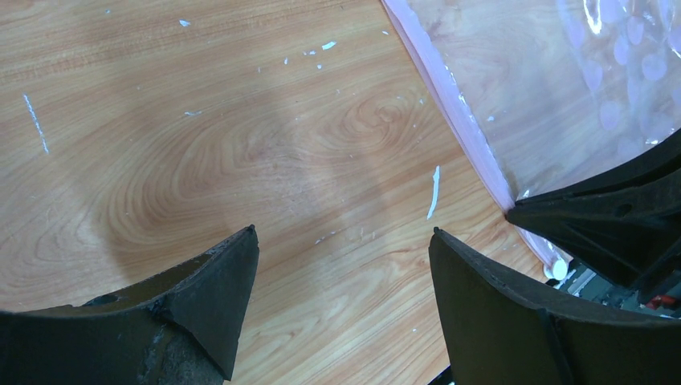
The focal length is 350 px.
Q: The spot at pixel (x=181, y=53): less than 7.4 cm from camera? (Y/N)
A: N
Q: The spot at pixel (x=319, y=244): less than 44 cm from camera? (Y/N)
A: Y
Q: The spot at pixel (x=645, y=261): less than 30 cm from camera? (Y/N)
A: Y
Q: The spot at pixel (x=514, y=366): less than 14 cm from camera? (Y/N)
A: Y
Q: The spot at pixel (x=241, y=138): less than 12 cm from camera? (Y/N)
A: N
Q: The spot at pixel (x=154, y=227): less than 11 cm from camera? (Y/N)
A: N
